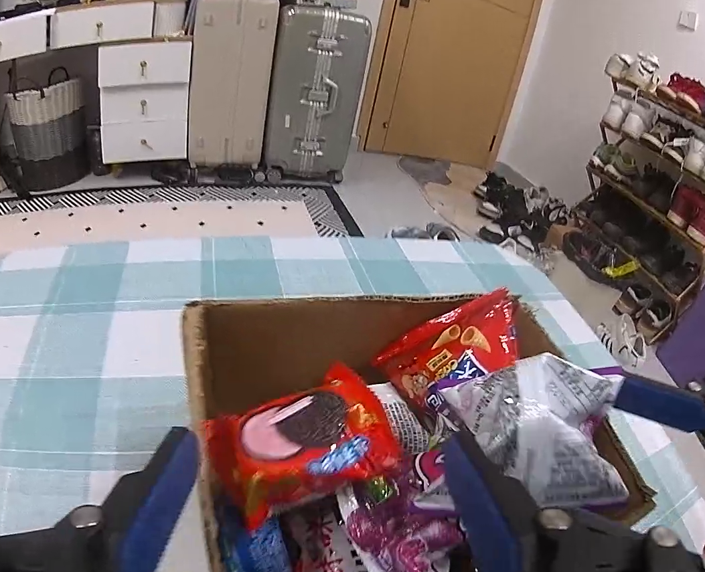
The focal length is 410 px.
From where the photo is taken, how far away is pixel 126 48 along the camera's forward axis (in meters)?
1.42

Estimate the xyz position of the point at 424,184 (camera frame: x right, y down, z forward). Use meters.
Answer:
(0.486, -0.686, 2.687)

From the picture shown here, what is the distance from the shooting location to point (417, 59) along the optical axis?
276.6 cm

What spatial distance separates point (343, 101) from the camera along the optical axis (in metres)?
1.90

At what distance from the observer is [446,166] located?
3.19 metres

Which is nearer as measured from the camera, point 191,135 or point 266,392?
point 266,392

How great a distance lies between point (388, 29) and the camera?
2.56 metres

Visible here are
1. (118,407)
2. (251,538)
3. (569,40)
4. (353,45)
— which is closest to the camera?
(251,538)

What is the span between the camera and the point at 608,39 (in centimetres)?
214.6

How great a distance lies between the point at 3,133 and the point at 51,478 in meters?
2.50

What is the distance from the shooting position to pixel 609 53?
85.60 inches

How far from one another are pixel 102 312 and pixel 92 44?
5.966ft

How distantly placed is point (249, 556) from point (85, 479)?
0.592ft

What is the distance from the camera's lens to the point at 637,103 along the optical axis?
174.0cm

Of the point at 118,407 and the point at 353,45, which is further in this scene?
the point at 353,45

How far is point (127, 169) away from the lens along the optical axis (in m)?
1.89

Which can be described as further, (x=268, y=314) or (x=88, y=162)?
(x=88, y=162)

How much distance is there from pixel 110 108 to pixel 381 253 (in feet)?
5.65

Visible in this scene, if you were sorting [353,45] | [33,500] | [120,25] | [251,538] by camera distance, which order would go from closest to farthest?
[251,538] → [33,500] → [120,25] → [353,45]

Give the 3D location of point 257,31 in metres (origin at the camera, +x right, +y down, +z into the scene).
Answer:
(-0.398, -1.157, 1.561)

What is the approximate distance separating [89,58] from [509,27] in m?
2.99

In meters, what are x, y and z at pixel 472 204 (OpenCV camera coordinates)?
(0.790, -0.546, 2.613)

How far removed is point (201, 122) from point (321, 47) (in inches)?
26.13
